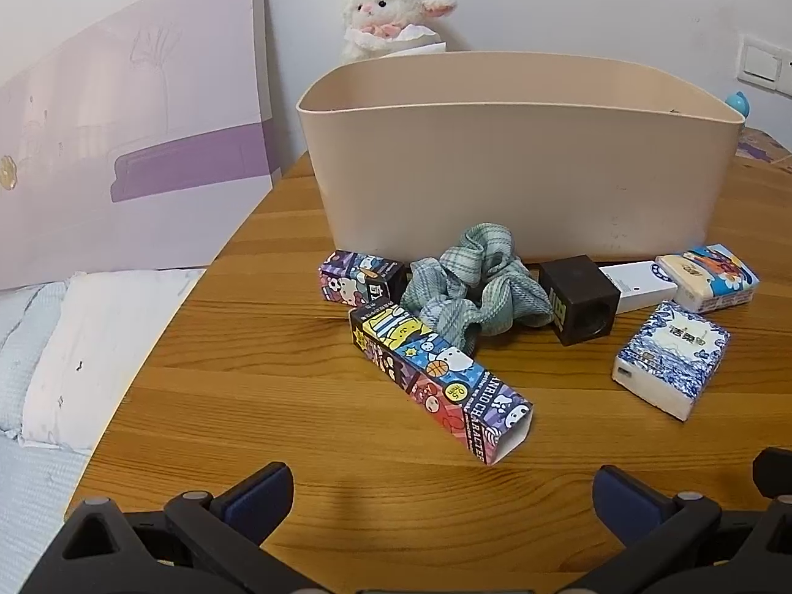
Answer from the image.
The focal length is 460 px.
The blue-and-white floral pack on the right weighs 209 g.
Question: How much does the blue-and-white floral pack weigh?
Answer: The blue-and-white floral pack weighs 209 g.

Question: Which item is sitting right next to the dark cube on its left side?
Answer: The green plaid scrunchie is right next to the dark cube on its left.

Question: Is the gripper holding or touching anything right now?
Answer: No, the gripper is open and isn't holding anything.

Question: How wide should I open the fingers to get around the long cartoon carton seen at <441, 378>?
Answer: About 34 millimeters.

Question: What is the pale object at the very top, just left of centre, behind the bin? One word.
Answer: Plushie

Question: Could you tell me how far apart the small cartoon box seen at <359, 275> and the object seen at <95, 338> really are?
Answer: About 759 millimeters.

